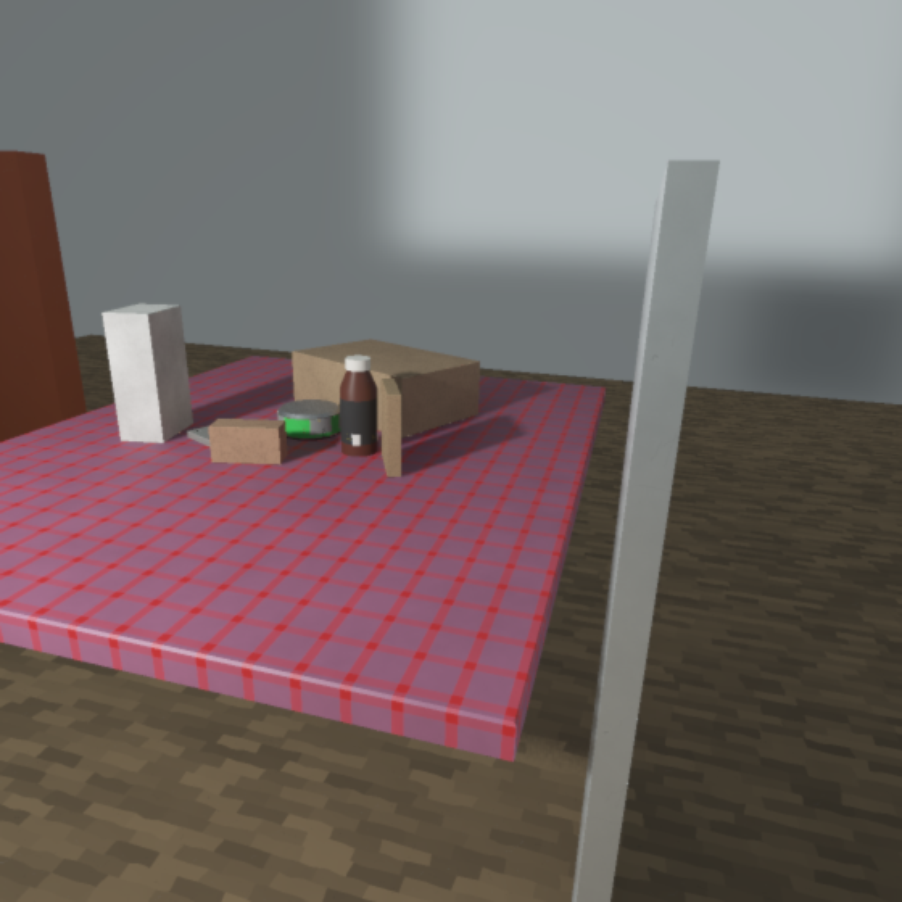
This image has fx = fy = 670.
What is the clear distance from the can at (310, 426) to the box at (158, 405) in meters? 0.126
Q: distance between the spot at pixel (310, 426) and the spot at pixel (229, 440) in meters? 0.116
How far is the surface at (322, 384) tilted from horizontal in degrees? 90
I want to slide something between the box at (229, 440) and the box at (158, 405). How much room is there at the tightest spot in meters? 0.089
